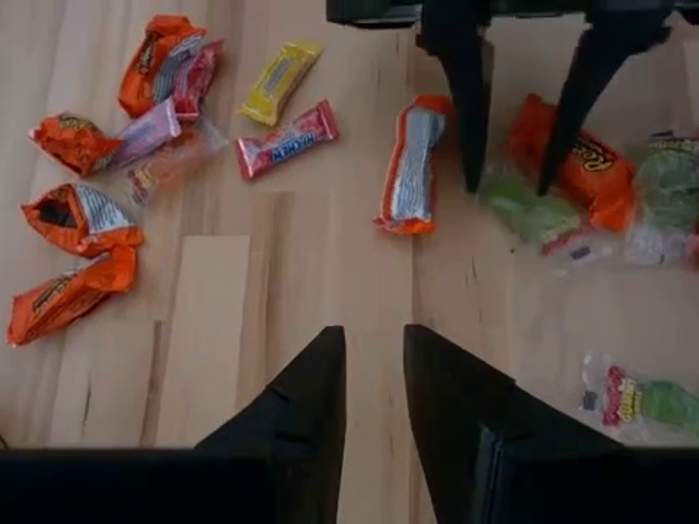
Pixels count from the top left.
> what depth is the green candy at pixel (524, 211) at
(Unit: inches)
9.4 inches or so.
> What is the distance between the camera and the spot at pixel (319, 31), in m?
0.296 metres.
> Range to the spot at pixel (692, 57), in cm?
About 25.4 centimetres.
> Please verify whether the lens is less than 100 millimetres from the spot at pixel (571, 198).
No
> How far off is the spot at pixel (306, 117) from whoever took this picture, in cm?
Maybe 27.3 centimetres.
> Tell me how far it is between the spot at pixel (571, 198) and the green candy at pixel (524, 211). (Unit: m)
I get 0.024 metres.
